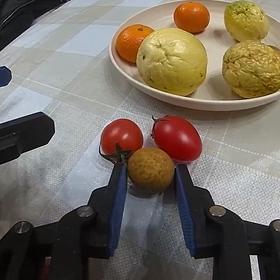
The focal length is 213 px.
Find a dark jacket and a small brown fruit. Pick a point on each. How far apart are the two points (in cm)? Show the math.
Dark jacket: pixel (8, 18), depth ≈ 53.7 cm
Small brown fruit: pixel (150, 170), depth ≈ 11.3 cm
Gap across the image ≈ 60.1 cm
Depth gap = 53.7 − 11.3 = 42.4 cm
Distance = √(gap across the image² + depth gap²) = √(60.1² + 42.4²) = 73.6 cm
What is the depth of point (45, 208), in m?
0.129
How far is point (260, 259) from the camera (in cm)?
6.2
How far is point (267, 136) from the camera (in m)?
0.144
